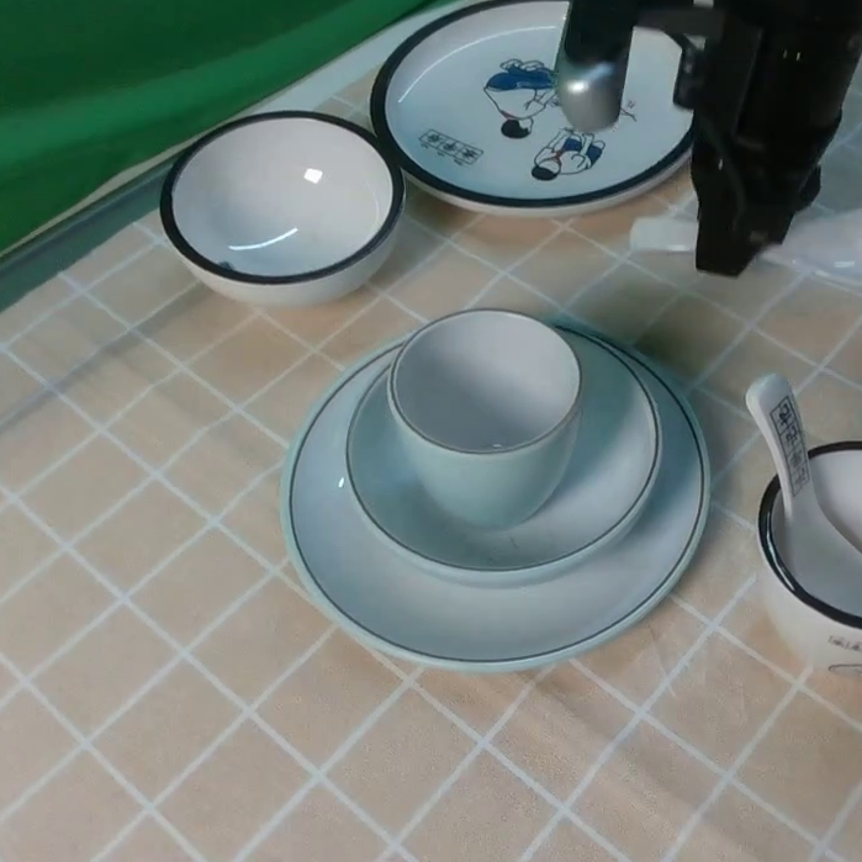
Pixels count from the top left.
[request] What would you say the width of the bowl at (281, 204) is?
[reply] about 11.2 cm
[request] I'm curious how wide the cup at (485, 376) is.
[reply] about 6.8 cm
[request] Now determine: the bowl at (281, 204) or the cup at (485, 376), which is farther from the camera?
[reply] the bowl
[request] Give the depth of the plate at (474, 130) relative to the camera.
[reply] about 63.0 cm
